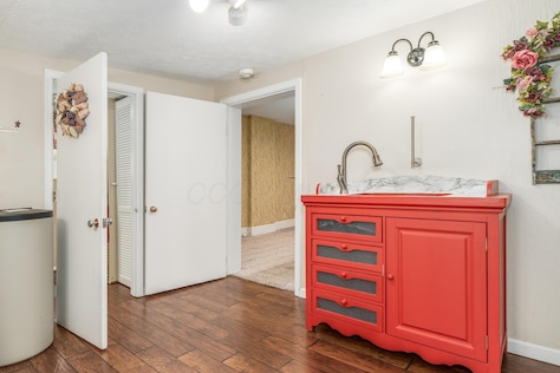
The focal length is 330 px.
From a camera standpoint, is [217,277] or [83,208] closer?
[83,208]

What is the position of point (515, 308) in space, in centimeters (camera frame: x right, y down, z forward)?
(149, 78, 215)

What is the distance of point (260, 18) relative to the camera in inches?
90.7

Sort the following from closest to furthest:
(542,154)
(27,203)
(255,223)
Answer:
(542,154) → (27,203) → (255,223)

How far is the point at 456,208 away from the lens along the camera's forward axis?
6.03 ft

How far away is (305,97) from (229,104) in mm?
1095

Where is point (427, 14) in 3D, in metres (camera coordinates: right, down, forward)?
(1.03, -1.21, 2.40)

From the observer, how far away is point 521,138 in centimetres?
213

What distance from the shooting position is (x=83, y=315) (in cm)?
228

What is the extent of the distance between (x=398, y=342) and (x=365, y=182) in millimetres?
1211

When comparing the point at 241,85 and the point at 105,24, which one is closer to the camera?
the point at 105,24

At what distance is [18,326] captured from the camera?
1.95 m

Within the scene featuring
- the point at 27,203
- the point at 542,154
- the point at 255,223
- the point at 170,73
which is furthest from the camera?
the point at 255,223

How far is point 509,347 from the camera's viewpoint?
2161 mm

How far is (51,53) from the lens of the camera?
2.63m

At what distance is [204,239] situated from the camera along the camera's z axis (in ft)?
11.8

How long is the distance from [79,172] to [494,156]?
2847 millimetres

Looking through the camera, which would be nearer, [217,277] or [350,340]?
[350,340]

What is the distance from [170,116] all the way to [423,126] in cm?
235

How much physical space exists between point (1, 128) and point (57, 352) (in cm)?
168

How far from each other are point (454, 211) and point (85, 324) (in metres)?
2.53

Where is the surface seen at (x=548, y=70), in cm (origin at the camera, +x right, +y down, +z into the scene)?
(156, -68, 203)

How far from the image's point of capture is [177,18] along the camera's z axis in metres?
2.24
